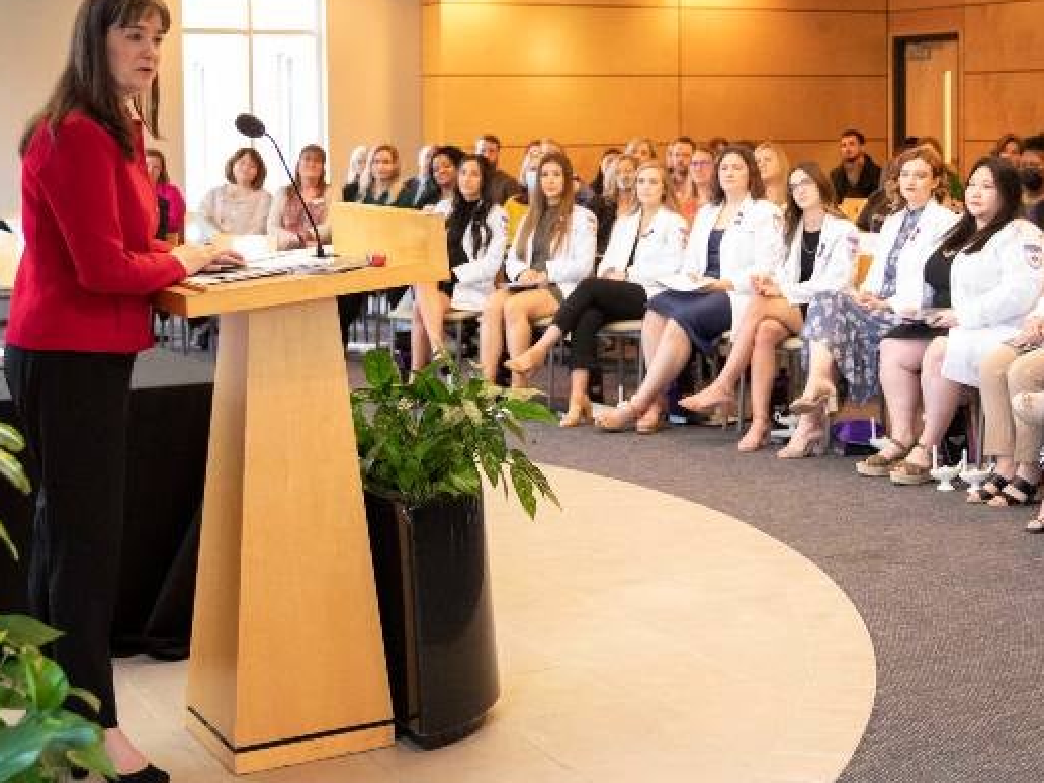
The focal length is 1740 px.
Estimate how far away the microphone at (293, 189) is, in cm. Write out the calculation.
Edges: (252, 113), (302, 246)
Actual span parallel to the image plane: about 32.1 cm
Span in pixels = sqrt((302 - 252)^2 + (246 - 113)^2) = 142 px
Distance from the camera = focal length * actual span / span in pixels = 1740 * 32.1 / 142 = 393.3 cm
